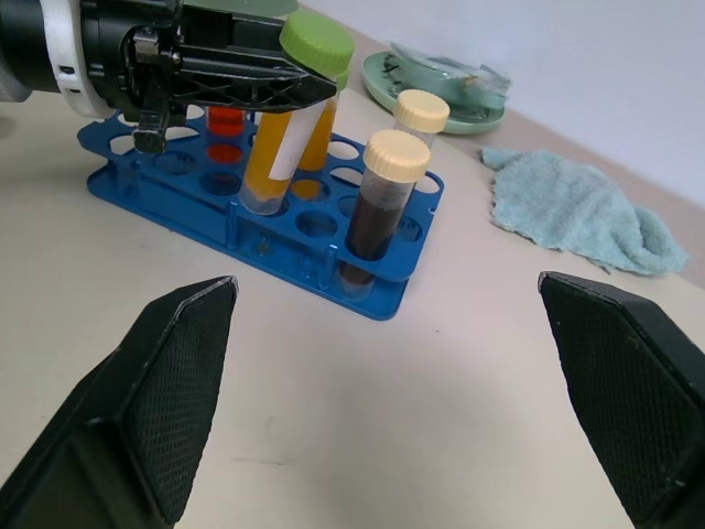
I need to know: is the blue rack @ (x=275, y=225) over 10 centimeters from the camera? Yes
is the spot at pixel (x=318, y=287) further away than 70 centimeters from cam No
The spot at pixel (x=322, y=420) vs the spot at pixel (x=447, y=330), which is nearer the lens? Looks like the spot at pixel (x=322, y=420).
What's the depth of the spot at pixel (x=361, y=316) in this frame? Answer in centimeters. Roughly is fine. Approximately 30 centimeters.
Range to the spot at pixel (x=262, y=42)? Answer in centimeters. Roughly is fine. Somewhere near 22 centimeters.
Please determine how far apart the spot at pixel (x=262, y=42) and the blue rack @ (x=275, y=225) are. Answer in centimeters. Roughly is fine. It's about 10 centimeters.
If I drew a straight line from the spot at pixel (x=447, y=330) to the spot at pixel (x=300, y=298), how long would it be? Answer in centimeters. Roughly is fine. Around 11 centimeters, point to point.
